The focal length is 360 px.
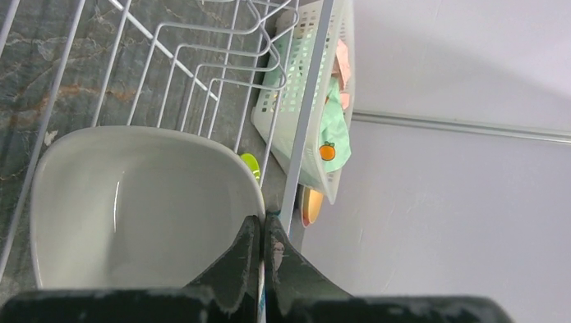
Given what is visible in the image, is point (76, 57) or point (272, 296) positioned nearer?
point (272, 296)

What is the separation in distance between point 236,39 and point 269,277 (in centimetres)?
38.4

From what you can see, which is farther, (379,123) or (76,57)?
(379,123)

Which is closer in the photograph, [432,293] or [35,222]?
[35,222]

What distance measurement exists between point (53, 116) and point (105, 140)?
0.075 meters

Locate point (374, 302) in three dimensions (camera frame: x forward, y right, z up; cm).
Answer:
(3.3, 0.8, -1.3)

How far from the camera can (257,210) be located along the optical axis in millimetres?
146

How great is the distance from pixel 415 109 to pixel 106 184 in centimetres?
97.5

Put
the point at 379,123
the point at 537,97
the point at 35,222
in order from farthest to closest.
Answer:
the point at 379,123
the point at 537,97
the point at 35,222

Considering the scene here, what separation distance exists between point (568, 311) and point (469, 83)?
64.7cm

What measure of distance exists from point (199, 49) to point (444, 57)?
1.848 ft

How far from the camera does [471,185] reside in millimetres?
1027

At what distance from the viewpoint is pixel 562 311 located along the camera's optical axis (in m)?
0.923

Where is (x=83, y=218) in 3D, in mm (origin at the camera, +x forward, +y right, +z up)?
(164, -97, -27)

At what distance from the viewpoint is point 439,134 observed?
1.071 meters

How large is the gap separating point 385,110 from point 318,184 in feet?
1.796

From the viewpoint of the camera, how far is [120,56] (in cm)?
24.5

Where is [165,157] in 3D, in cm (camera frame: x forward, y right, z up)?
(16.5, -5.7, 0.2)

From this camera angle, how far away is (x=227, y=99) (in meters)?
0.425

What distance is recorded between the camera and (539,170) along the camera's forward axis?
995mm

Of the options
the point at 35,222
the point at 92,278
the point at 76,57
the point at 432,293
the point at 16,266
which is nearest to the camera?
the point at 35,222

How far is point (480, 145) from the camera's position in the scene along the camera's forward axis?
3.411ft

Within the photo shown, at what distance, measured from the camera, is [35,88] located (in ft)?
0.615
